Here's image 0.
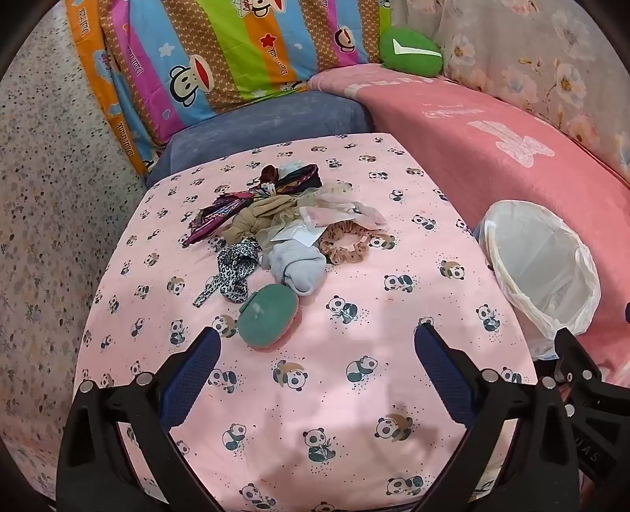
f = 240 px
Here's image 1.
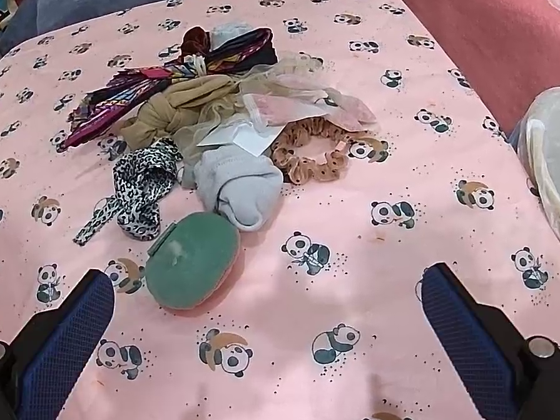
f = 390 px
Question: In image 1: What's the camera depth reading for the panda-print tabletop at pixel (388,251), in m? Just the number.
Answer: 0.269

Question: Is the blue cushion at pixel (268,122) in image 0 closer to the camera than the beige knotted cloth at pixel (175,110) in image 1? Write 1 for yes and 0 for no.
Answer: 0

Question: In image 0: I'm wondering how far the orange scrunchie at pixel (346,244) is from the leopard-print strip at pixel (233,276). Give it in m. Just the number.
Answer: 0.157

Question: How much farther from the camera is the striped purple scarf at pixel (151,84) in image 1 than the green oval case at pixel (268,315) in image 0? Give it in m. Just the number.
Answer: 0.096

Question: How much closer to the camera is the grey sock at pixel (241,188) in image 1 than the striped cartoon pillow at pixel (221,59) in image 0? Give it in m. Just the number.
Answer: 0.409

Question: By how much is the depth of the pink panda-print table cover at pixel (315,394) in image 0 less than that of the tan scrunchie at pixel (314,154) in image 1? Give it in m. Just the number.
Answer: 0.126

